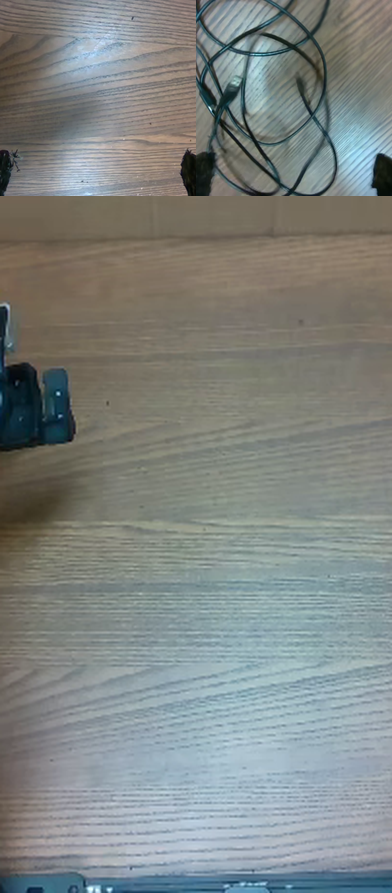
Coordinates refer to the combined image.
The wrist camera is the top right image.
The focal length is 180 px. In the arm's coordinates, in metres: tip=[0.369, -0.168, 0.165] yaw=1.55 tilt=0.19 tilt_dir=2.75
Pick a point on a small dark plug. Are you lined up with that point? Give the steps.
Small dark plug: pixel (300, 84)
Spot straight below the gripper: (288, 91)
Error right in the picture ≈ 0.017 m
Error up in the picture ≈ 0.010 m
Picture right, in the arm's axes = (cos(yaw), sin(yaw)) = (cos(1.55), sin(1.55)) = (0.021, 1.000)
Picture up, in the arm's axes = (-sin(yaw), cos(yaw)) = (-1.000, 0.021)
Move = error right × picture right + error up × picture up = 0.017 × (0.021, 1.000) + 0.010 × (-1.000, 0.021) = (-0.010, 0.017) m
Goal = tip + move = (0.369, -0.168) + (-0.010, 0.017) = (0.359, -0.151) m
Length of the move = √((-0.010)² + 0.017²) = 0.01972 m
Lined up (within 0.02 m)? 0.01972 < 0.02, so yes
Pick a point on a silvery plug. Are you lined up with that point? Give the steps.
Silvery plug: pixel (233, 84)
Spot straight below the gripper: (288, 91)
Error right in the picture ≈ -0.078 m
Error up in the picture ≈ 0.010 m
Picture right, in the arm's axes = (cos(yaw), sin(yaw)) = (cos(1.55), sin(1.55)) = (0.021, 1.000)
Picture up, in the arm's axes = (-sin(yaw), cos(yaw)) = (-1.000, 0.021)
Move = error right × picture right + error up × picture up = -0.078 × (0.021, 1.000) + 0.010 × (-1.000, 0.021) = (-0.012, -0.078) m
Goal = tip + move = (0.369, -0.168) + (-0.012, -0.078) = (0.357, -0.246) m
Length of the move = √((-0.012)² + (-0.078)²) = 0.079 m
Lined up (within 0.02 m)? 0.079 ≥ 0.02, so no
